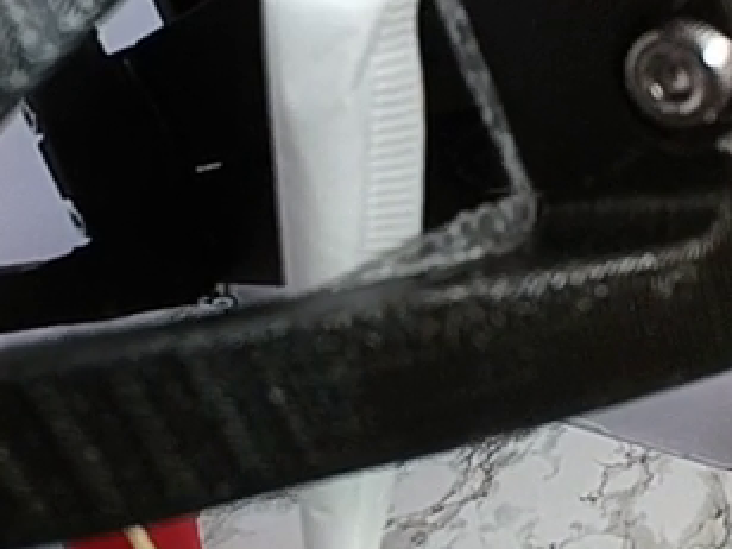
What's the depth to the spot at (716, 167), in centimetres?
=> 4.7 centimetres
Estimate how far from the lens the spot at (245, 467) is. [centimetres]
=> 4.0 centimetres
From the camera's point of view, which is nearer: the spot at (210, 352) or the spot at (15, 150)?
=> The spot at (210, 352)
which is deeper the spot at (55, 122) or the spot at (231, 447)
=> The spot at (55, 122)
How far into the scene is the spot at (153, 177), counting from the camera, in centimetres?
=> 13.7 centimetres
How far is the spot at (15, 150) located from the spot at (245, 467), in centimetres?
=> 73.3 centimetres
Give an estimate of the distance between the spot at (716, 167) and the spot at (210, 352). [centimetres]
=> 3.3 centimetres
